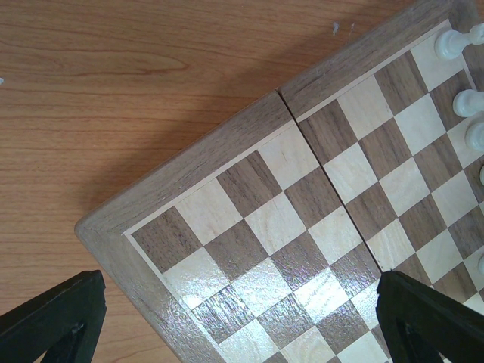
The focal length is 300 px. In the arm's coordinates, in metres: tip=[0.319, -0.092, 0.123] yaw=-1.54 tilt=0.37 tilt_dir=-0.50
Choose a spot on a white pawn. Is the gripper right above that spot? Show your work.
White pawn: pixel (451, 43)
Going straight down, the gripper lands at: (213, 224)
Gap right in the image: about 0.154 m
Gap up in the image: about 0.113 m
Image right, in the arm's axes = (cos(yaw), sin(yaw)) = (cos(-1.54), sin(-1.54)) = (0.031, -1.000)
Image up, in the arm's axes = (-sin(yaw), cos(yaw)) = (1.000, 0.031)
Move = gap right * image right + gap up * image up = 0.154 * (0.031, -1.000) + 0.113 * (1.000, 0.031) = (0.118, -0.150) m
Target = tip + move = (0.319, -0.092) + (0.118, -0.150) = (0.437, -0.242) m
Distance to move = sqrt(0.118^2 + (-0.150)^2) = 0.191 m
Lined up (within 0.02 m)? 0.191 >= 0.02, so no
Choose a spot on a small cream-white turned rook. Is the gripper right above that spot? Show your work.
Small cream-white turned rook: pixel (470, 101)
Going straight down, the gripper lands at: (213, 224)
Gap right in the image: about 0.164 m
Gap up in the image: about 0.076 m
Image right, in the arm's axes = (cos(yaw), sin(yaw)) = (cos(-1.54), sin(-1.54)) = (0.031, -1.000)
Image up, in the arm's axes = (-sin(yaw), cos(yaw)) = (1.000, 0.031)
Move = gap right * image right + gap up * image up = 0.164 * (0.031, -1.000) + 0.076 * (1.000, 0.031) = (0.081, -0.162) m
Target = tip + move = (0.319, -0.092) + (0.081, -0.162) = (0.400, -0.254) m
Distance to move = sqrt(0.081^2 + (-0.162)^2) = 0.181 m
Lined up (within 0.02 m)? 0.181 >= 0.02, so no
